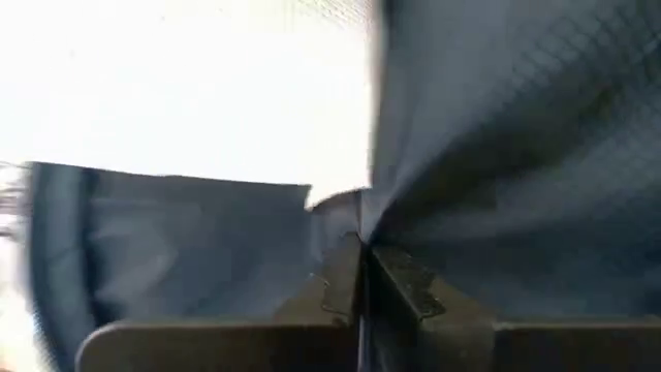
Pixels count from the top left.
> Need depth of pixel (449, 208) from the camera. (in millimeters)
111mm
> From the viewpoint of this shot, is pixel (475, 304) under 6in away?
Yes
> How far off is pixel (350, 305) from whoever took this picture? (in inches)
2.4in
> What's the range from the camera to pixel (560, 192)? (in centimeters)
11.0cm
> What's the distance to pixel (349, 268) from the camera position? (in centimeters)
7.8cm
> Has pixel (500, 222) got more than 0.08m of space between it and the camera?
Yes
